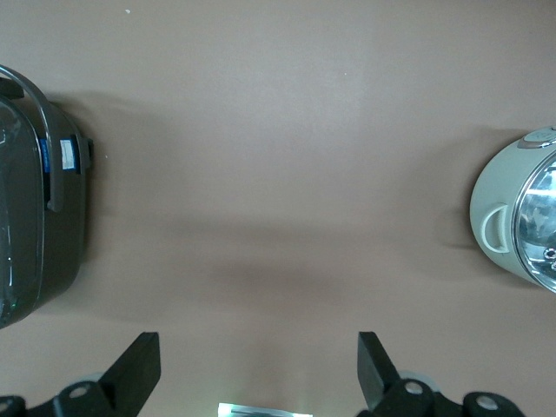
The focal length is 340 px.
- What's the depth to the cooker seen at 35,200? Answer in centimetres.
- about 45.9 centimetres
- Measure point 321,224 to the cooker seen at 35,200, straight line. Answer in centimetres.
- about 44.1 centimetres
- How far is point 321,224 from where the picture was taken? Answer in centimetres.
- about 61.0 centimetres
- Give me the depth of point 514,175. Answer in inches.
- about 19.2 inches
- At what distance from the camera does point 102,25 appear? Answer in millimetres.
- about 557 millimetres
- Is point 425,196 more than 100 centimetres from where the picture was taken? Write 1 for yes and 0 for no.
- 0
